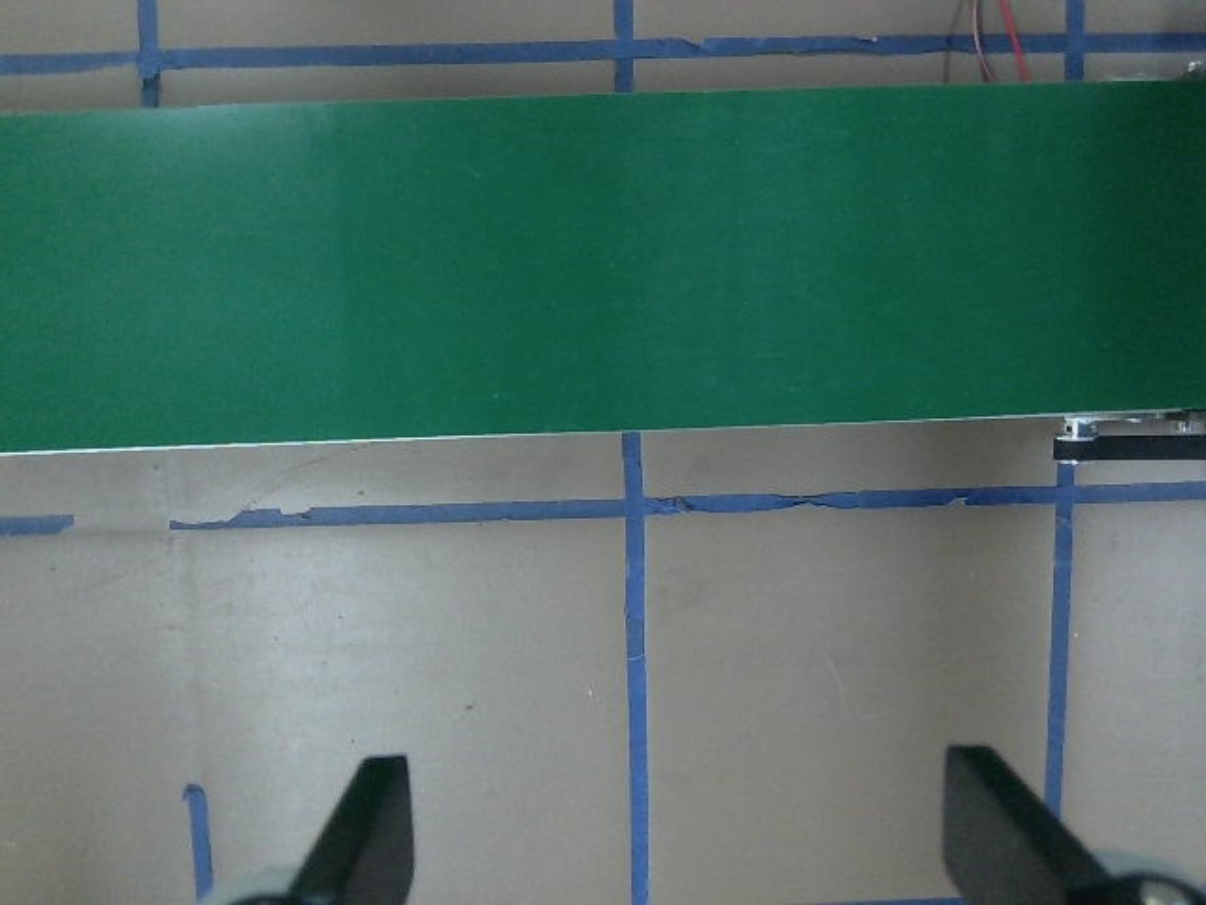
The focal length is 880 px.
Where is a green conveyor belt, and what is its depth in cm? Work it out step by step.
Location: (308, 272)
Opposite edges: (597, 98), (608, 429)
Span in the image = sqrt((608 - 597)^2 + (429 - 98)^2) = 331 px
True span: about 14.7 cm
Distance = focal length * true span / span in the image = 880 * 14.7 / 331 = 39.1 cm
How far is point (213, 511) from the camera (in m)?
0.472
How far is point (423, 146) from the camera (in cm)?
39.0
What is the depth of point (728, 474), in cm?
47.8
